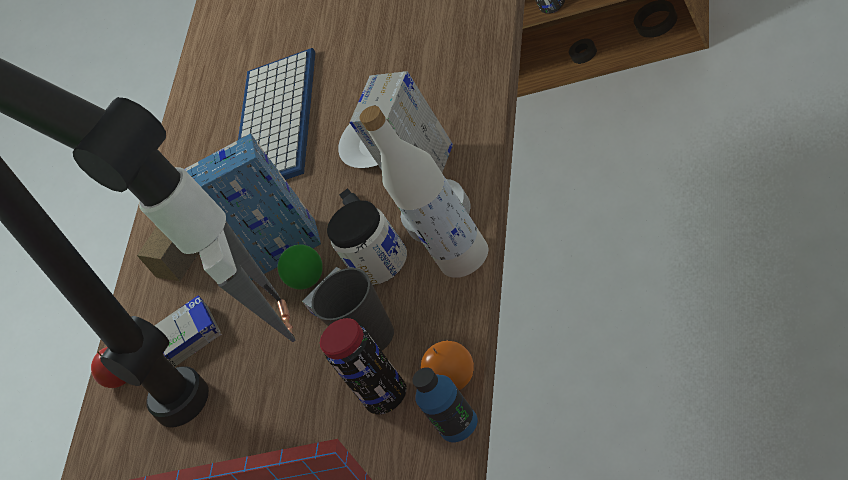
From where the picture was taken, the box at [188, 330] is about 2.45m away.
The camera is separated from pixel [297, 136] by 2.67m.
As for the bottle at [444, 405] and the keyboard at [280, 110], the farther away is the keyboard.
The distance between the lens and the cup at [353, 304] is 2.31m.
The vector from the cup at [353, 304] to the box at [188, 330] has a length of 0.30m.
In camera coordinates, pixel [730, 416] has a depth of 2.97m.
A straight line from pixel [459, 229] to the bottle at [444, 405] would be 0.30m long.
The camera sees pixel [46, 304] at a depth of 4.10m.
